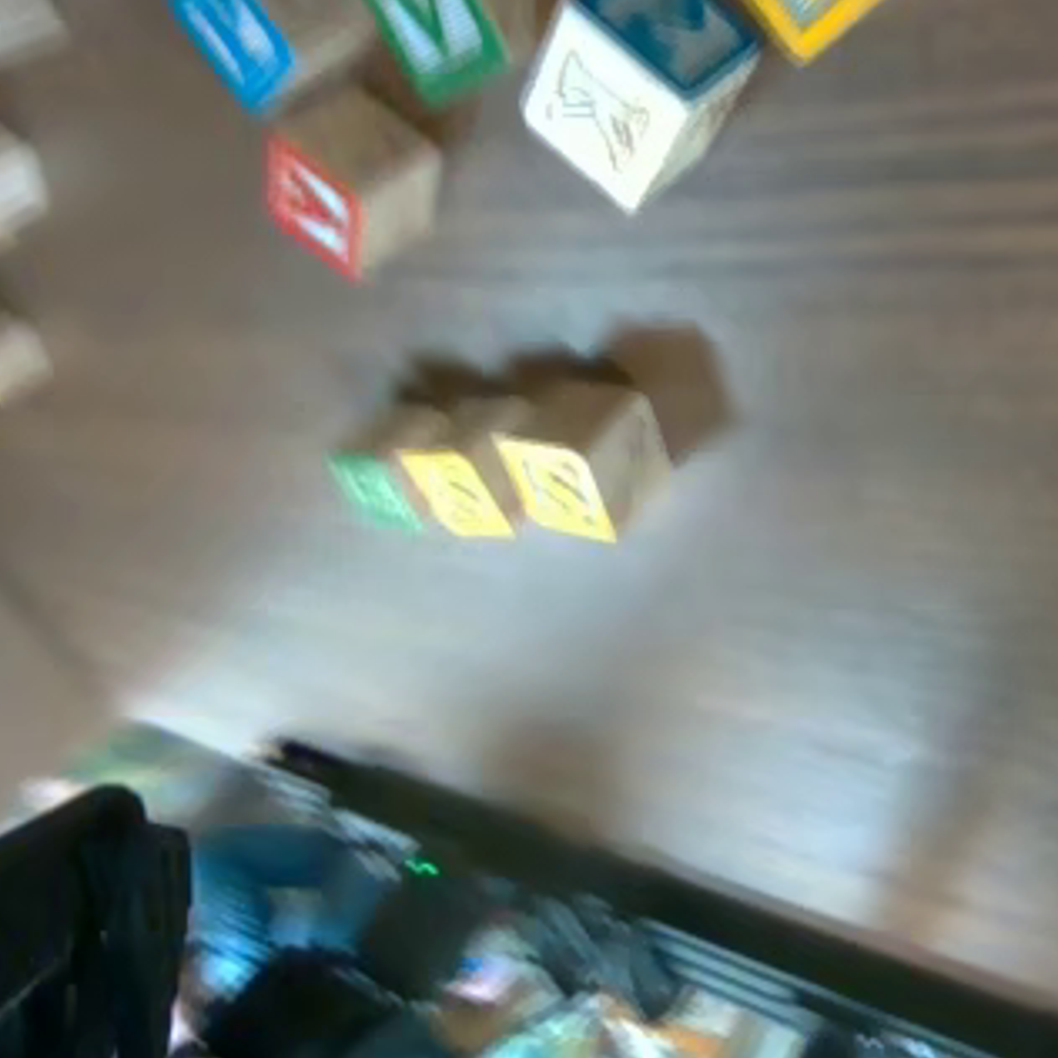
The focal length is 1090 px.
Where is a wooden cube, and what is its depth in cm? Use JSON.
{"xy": [349, 162], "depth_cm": 27.5}
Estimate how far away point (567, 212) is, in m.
0.275
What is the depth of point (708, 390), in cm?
28.8
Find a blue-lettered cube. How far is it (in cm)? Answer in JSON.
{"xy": [647, 55], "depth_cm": 20.1}
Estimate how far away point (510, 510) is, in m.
0.325
